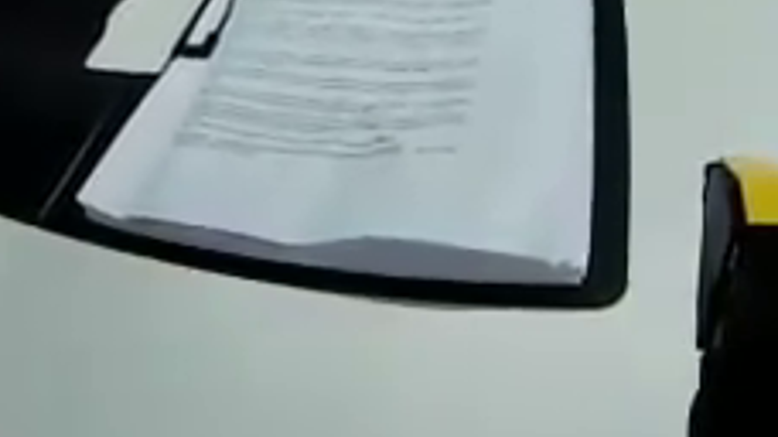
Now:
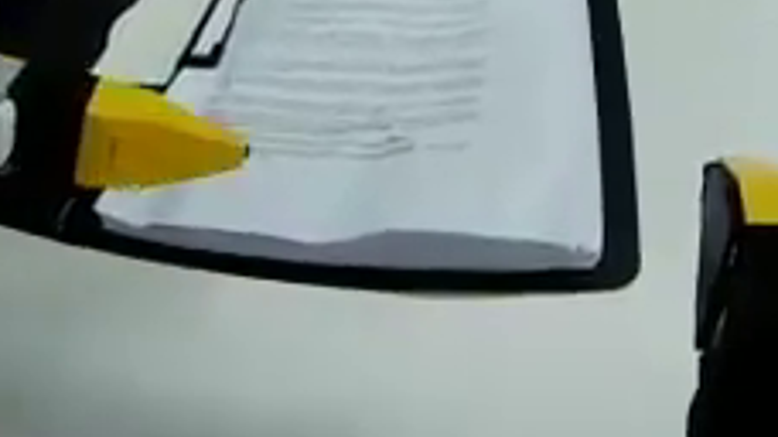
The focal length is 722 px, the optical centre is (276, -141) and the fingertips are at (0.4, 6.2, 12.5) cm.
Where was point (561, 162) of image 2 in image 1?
[552, 169]
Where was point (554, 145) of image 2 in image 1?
[547, 150]
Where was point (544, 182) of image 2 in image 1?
[533, 190]
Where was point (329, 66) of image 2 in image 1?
[321, 61]
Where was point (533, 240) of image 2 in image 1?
[516, 253]
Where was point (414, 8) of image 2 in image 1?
[413, 3]
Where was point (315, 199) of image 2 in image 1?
[298, 199]
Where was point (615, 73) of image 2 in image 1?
[616, 76]
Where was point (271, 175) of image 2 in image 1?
[255, 173]
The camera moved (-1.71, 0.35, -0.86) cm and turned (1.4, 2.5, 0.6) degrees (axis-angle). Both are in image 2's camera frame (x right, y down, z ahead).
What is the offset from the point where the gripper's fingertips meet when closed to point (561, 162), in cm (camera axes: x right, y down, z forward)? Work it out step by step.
Match in image 1: (552, 169)
Lens distortion: noticeable, but triangulation still works here
Corrected for the turn = (552, 169) rotated by (-1.4, -2.5, -0.6) degrees = (522, 182)
Parallax in x = 522 - 561 = -39 px
Pixels from centre = 522 - 276 = 246 px
Depth = (focal length * move right - pixels from centre * move ahead) / parallax = (722 * (-1.71) - 246 * (-0.86)) / (-39) = (-1234.62 - (-211.56)) / (-39) = -1023.06 / (-39) = 26.2 cm
Right of the camera ≈ 11.7 cm
Down from the camera ≈ 12.4 cm
Offset = (right, down, depth) - fingertips = (11.7, 12.4, 26.2) - (0.4, 6.2, 12.5) = (11.3, 6.2, 13.7) cm
Would the fingertips close on that exact spot? no
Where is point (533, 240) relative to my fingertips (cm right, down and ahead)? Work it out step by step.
Match in image 1: (516, 253)
Lens distortion: too large to triangulate
Estimated depth ≈ 22.3 cm
Right of the camera ≈ 9.3 cm
Down from the camera ≈ 13.7 cm
Offset = (right, down, depth) - fingertips = (9.3, 13.7, 22.3) - (0.4, 6.2, 12.5) = (8.9, 7.5, 9.8) cm
Would the fingertips close on that exact spot? no
